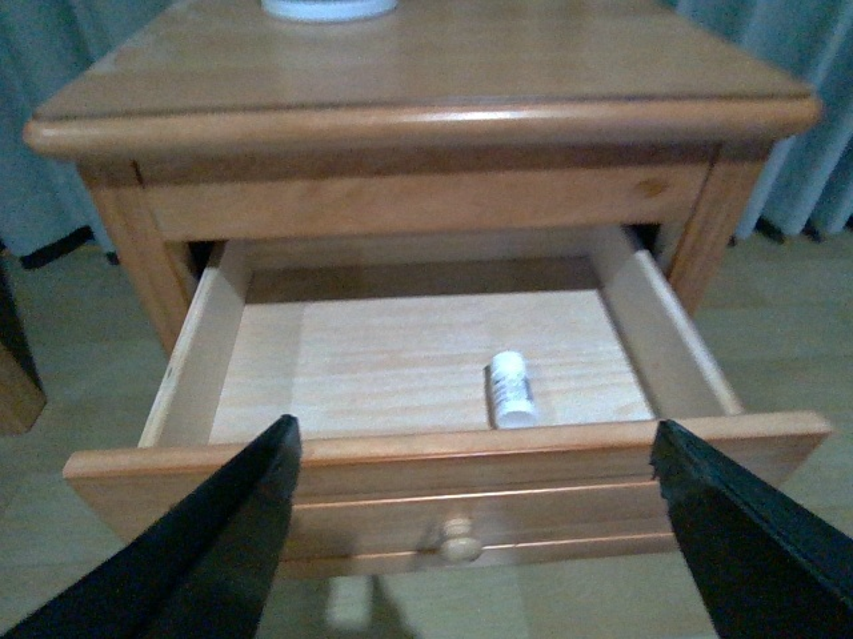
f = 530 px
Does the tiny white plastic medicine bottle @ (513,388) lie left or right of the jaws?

right

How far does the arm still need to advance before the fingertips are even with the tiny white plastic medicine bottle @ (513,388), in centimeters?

22.3

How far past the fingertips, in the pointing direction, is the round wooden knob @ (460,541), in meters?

0.113

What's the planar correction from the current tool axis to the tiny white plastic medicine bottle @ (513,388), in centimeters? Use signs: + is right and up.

5.3, -15.3

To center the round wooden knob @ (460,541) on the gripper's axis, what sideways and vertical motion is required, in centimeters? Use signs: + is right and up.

1.0, -17.4

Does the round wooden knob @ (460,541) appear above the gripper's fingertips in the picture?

no

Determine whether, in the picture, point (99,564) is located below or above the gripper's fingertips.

below

